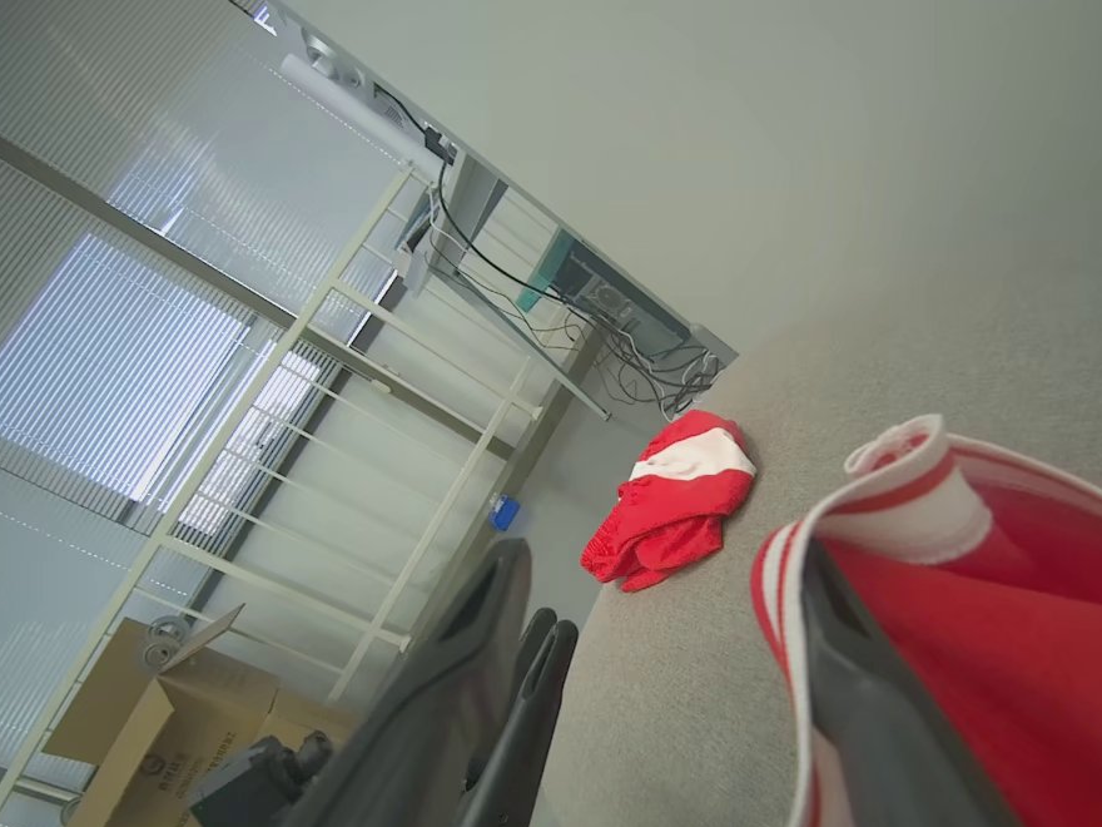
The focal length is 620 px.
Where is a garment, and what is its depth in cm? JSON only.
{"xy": [684, 490], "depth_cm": 47.7}
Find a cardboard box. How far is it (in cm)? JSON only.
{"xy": [155, 728], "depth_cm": 167.4}
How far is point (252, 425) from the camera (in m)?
2.21
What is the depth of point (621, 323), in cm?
164.2
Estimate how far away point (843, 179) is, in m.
0.74
